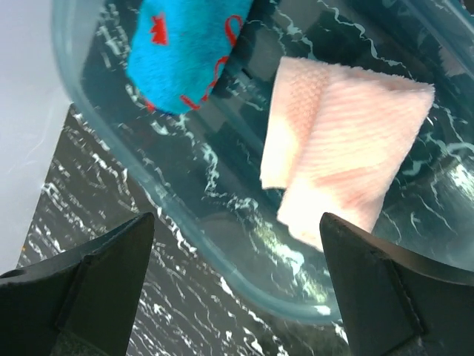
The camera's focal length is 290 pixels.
Query: Quick one: depth of the peach-pink towel? (Unit: centimeters) Answer in JSON.
Result: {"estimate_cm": 19}
Query: Would you mind estimating how wide the peach-pink towel is? (Unit: centimeters) Answer in JSON.
Result: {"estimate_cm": 11}
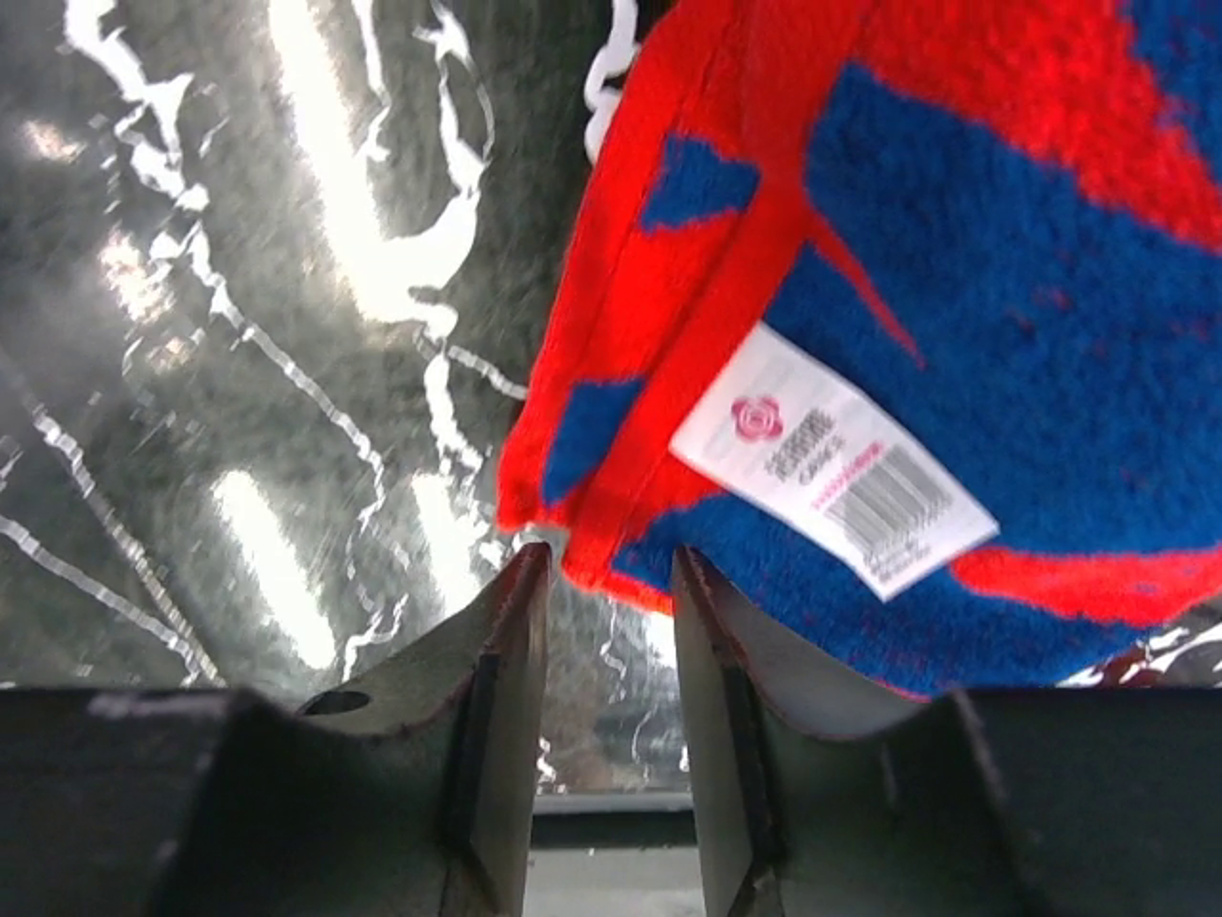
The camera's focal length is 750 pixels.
Query: Quick one: depth of the white label? (Unit: centimeters) Answer in JSON.
Result: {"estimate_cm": 13}
